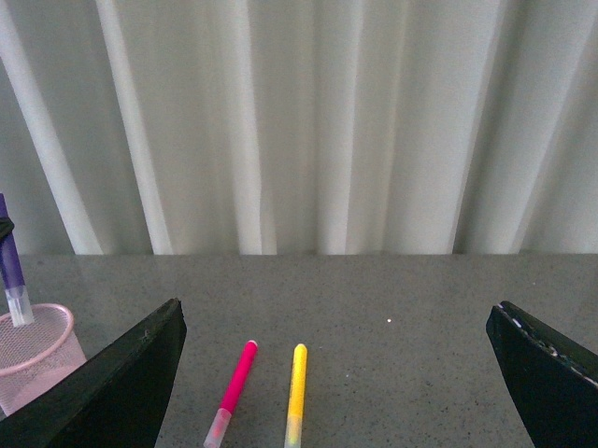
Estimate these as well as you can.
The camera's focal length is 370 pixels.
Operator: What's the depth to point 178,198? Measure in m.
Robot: 0.61 metres
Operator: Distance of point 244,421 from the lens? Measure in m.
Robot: 0.37 metres
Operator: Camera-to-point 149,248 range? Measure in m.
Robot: 0.69 metres
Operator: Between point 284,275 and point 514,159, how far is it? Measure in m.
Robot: 0.40 metres
